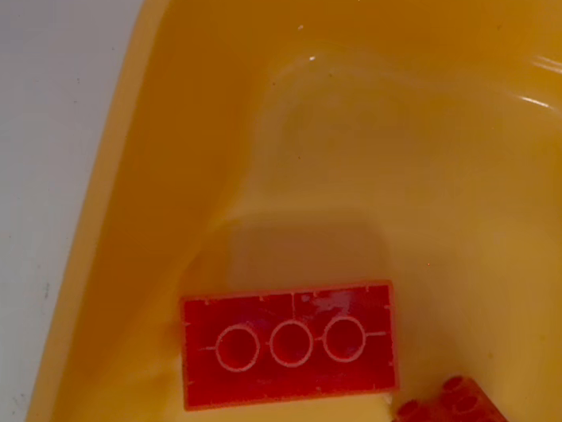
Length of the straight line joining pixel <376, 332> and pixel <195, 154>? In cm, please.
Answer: 7.3
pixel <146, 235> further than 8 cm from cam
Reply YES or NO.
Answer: YES.
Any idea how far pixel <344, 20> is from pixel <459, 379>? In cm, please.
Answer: 11.8
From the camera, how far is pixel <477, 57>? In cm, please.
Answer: 17.6
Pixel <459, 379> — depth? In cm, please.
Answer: 17.2
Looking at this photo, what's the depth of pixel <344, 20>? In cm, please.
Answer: 17.8
